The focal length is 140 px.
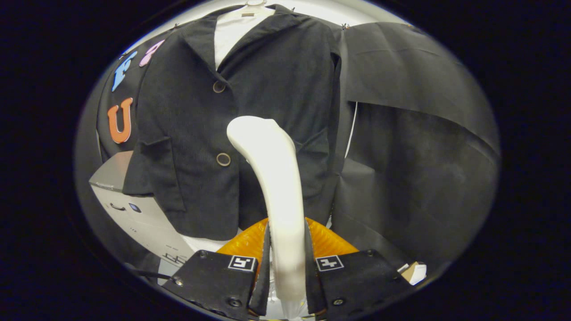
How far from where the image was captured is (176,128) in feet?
0.51

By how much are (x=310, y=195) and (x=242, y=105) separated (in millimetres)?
212

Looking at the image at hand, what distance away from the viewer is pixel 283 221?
110 millimetres

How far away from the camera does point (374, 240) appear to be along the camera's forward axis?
0.67 metres

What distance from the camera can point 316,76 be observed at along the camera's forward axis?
0.20 meters

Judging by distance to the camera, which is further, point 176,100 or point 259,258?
point 176,100

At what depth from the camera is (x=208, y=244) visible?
0.785 ft

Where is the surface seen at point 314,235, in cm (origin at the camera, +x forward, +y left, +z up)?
(10.3, -2.0, -6.9)

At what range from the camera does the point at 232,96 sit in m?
0.17

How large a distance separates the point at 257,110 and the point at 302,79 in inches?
3.73

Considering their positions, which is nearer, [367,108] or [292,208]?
[292,208]

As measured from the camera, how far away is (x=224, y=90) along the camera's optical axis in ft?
0.53

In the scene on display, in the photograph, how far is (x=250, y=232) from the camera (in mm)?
105

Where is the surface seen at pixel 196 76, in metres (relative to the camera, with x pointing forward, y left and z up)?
(0.134, 0.135, 0.143)

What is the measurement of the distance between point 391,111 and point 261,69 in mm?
630

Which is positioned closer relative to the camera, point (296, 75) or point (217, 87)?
point (217, 87)

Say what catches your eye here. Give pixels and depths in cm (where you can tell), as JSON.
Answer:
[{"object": "garment steamer", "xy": [276, 178], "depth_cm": 12.1}, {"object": "white appliance box", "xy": [134, 209]}, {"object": "white shirt", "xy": [232, 31]}, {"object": "dark buttoned jacket", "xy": [250, 111], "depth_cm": 19.0}]

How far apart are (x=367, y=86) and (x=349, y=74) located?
0.17 metres
